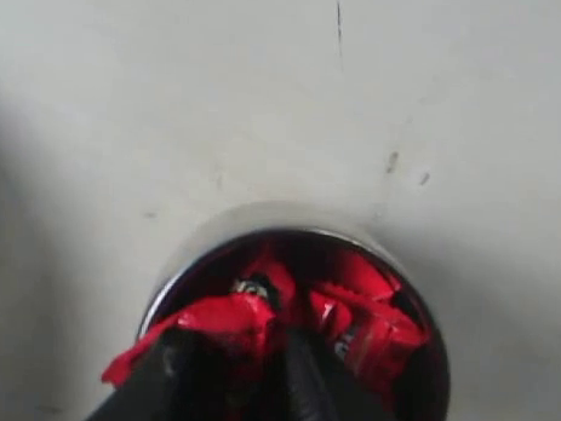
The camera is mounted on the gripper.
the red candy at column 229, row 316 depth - 11.8 centimetres
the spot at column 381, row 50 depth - 19.7 centimetres
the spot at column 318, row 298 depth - 14.2 centimetres
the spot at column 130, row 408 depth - 8.3 centimetres
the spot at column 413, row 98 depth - 19.8 centimetres
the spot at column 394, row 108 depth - 19.8 centimetres
